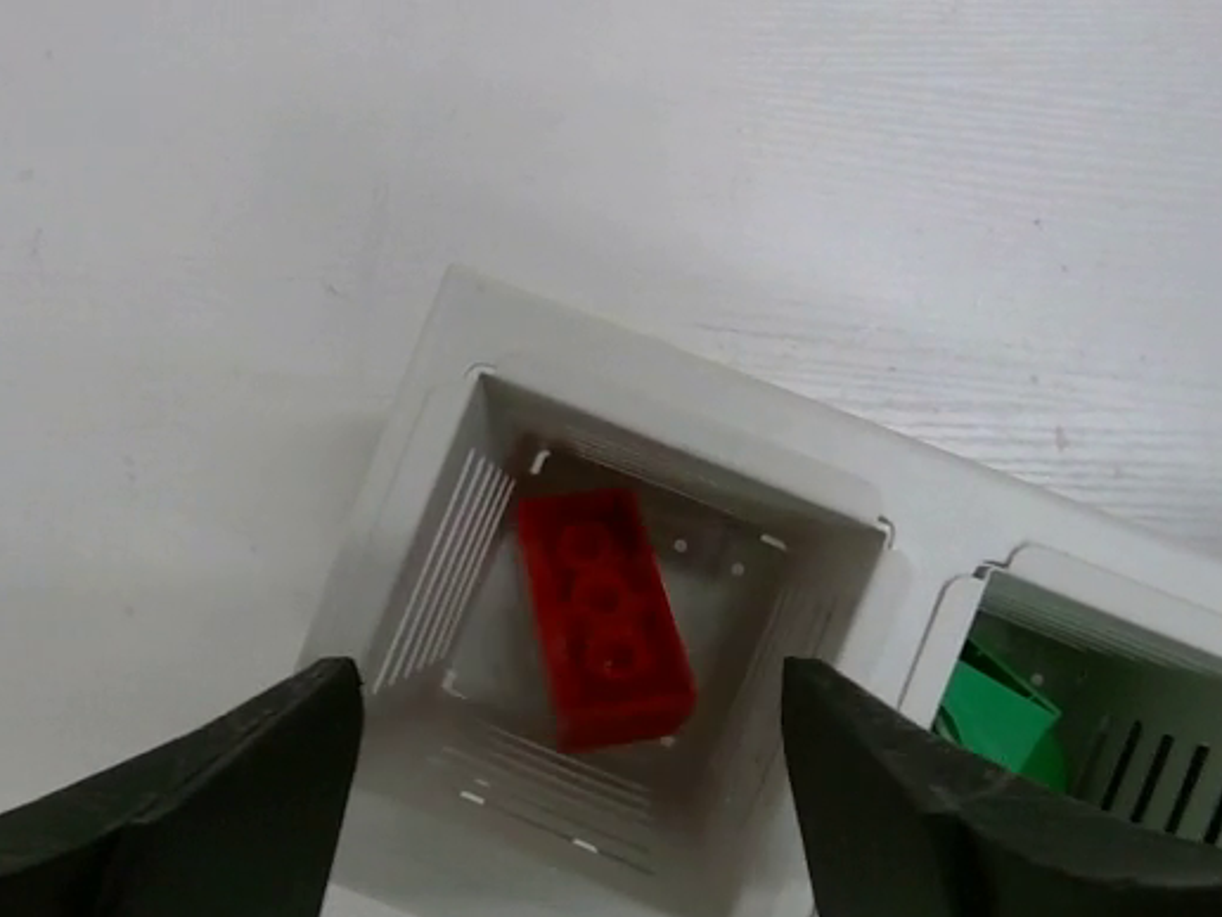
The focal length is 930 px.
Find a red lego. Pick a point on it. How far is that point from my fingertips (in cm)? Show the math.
Where the fingertips would meet: pixel (564, 678), depth ≈ 14.9 cm
Red lego: pixel (612, 648), depth ≈ 21.3 cm
Ahead = object depth − fingertip depth = 21.3 − 14.9 = 6.4 cm
Right of the fingertips ≈ 0.8 cm
Down from the fingertips ≈ 0.0 cm
Total distance = √(ahead² + right² + down²) = √(6.4² + 0.8² + 0.0²) = 6.4 cm
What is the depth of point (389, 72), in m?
0.286
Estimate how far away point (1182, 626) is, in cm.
15.3
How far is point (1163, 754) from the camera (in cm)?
21.0
